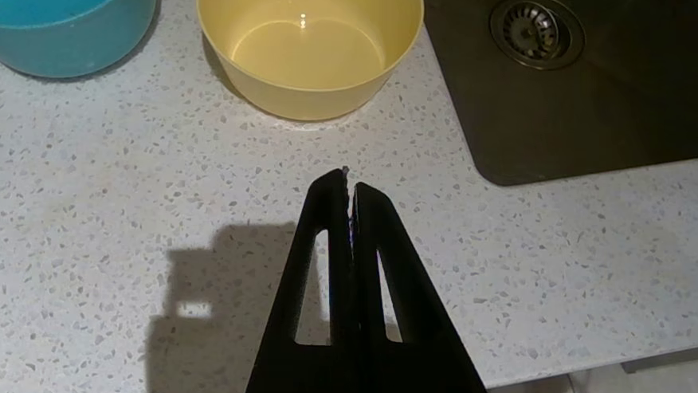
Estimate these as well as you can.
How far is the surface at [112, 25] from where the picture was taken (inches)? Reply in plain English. The camera is separated from the surface at [112, 25] by 10.7 inches.
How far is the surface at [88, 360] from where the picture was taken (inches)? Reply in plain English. The camera is separated from the surface at [88, 360] by 9.3 inches.
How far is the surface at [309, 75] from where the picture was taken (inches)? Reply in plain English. The camera is separated from the surface at [309, 75] by 12.6 inches.
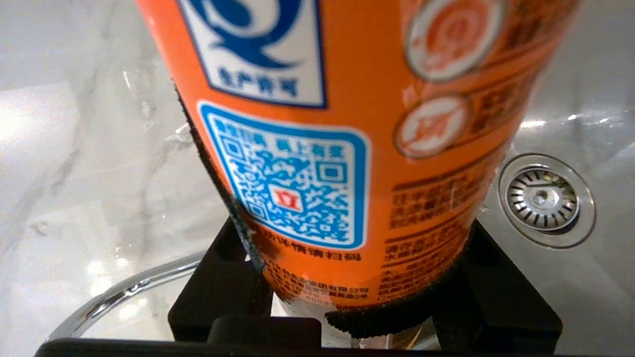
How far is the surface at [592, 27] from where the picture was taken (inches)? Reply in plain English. The camera is separated from the surface at [592, 27] by 11.9 inches.
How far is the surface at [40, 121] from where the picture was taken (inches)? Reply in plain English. The camera is separated from the surface at [40, 121] by 11.7 inches.
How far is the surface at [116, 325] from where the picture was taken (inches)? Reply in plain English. The camera is separated from the surface at [116, 325] by 13.4 inches.
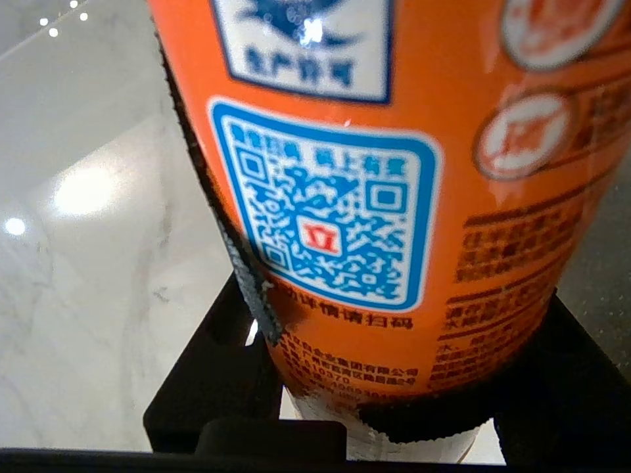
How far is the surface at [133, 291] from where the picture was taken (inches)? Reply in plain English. The camera is separated from the surface at [133, 291] by 14.6 inches.
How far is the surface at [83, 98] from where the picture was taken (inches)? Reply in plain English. The camera is separated from the surface at [83, 98] by 13.4 inches.
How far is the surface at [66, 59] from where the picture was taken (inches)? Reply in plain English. The camera is separated from the surface at [66, 59] by 13.2 inches.
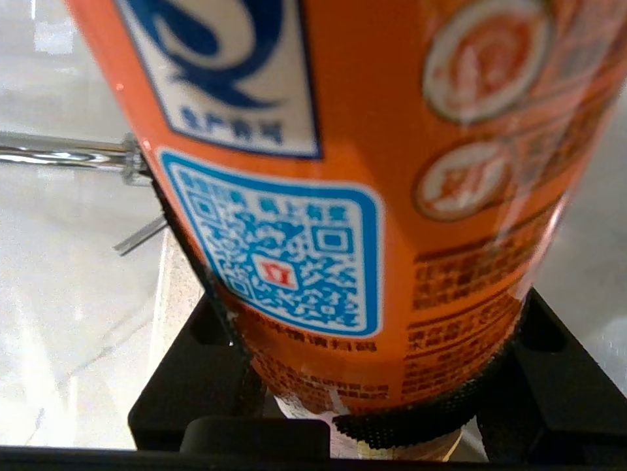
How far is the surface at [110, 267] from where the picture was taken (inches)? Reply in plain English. The camera is separated from the surface at [110, 267] by 18.2 inches.
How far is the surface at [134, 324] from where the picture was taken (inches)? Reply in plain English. The camera is separated from the surface at [134, 324] by 19.8 inches.
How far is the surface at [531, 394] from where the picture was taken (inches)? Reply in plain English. The camera is separated from the surface at [531, 394] by 3.1 inches.
